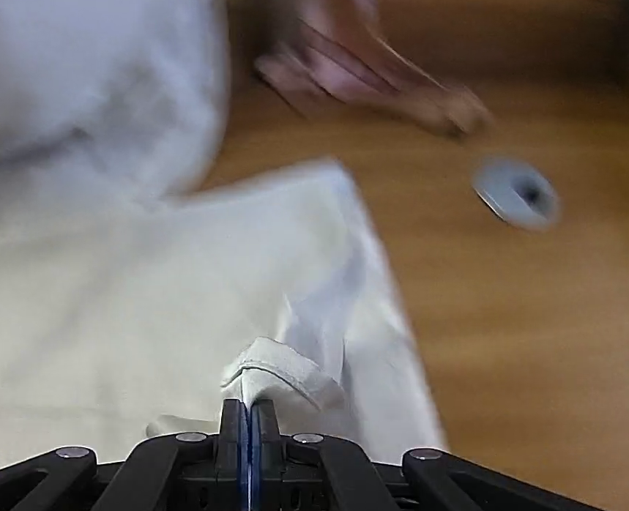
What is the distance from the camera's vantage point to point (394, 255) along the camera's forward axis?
0.368m

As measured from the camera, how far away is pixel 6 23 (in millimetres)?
326

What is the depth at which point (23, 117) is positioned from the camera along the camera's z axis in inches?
15.07

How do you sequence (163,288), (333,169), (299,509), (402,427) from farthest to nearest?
(333,169) > (163,288) > (402,427) > (299,509)

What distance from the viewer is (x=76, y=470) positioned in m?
0.076

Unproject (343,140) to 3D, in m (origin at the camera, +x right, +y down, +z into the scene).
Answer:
(0.024, -0.093, 0.440)

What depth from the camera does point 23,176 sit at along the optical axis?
16.53 inches

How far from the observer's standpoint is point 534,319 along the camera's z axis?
13.17 inches

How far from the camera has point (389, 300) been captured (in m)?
0.342

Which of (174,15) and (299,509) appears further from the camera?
(174,15)

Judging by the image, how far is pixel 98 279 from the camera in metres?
0.350

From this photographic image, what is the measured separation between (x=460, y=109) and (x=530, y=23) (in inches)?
4.82

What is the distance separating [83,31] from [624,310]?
17.10 inches

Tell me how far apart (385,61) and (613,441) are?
33.6 centimetres

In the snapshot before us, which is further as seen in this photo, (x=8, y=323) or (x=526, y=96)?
(x=526, y=96)

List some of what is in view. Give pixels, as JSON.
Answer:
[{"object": "grey cable grommet", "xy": [518, 192]}]

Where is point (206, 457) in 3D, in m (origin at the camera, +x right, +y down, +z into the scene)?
(-0.019, 0.038, 0.096)

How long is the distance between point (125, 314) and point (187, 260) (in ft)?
0.184
